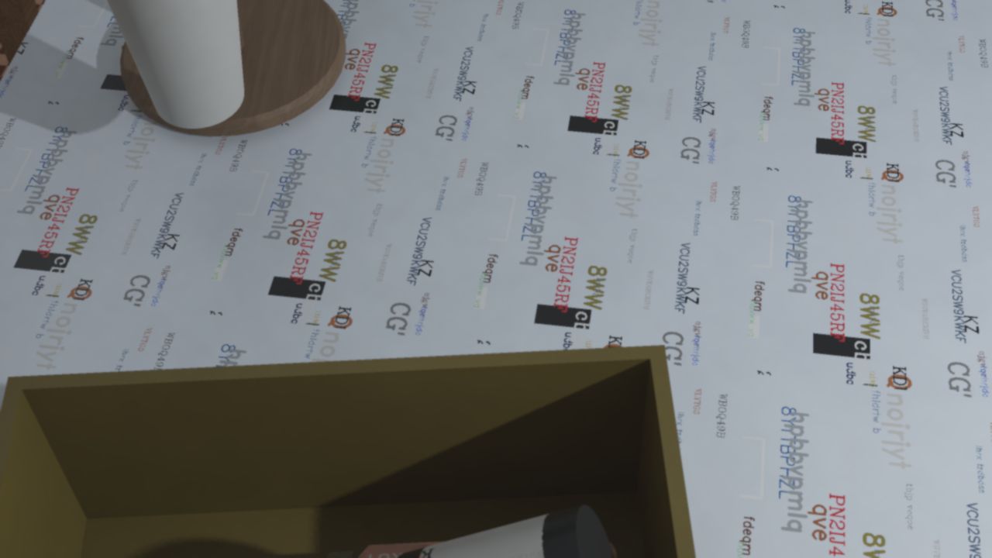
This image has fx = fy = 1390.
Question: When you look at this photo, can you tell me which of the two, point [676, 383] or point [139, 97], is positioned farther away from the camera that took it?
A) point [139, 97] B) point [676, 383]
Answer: A) point [139, 97]

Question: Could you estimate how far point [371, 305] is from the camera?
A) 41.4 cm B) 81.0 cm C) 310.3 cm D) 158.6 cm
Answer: B) 81.0 cm

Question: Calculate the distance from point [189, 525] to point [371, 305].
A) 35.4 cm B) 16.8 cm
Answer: B) 16.8 cm

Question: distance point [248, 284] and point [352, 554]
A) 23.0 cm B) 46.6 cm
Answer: A) 23.0 cm

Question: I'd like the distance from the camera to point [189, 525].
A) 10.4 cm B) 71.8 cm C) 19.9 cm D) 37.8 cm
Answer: B) 71.8 cm

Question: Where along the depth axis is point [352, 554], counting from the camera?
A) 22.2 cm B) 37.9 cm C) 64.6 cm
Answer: C) 64.6 cm

